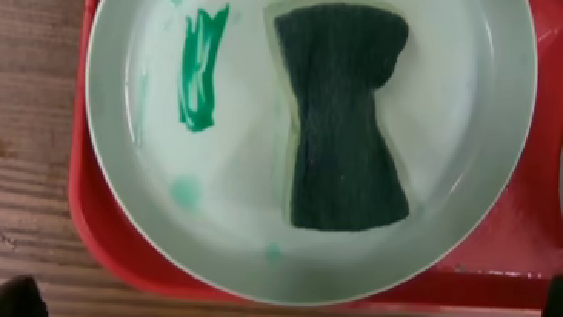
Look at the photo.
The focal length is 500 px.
For alignment with the dark sponge at (337,111), would you move the gripper left or right? right
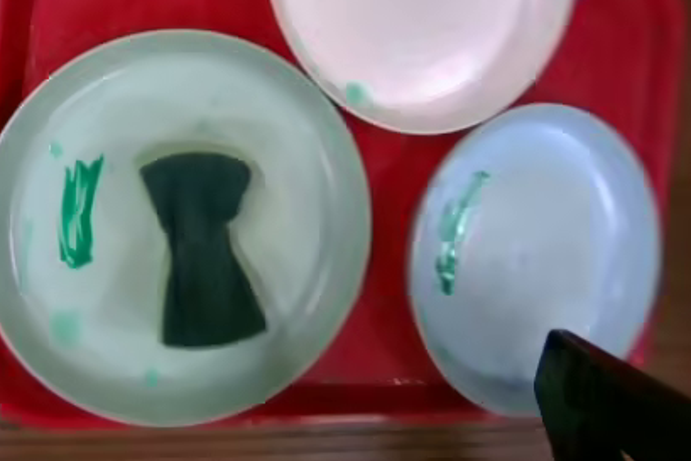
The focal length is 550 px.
For alignment with the dark green sponge at (201,269), would you move the gripper left or right? left
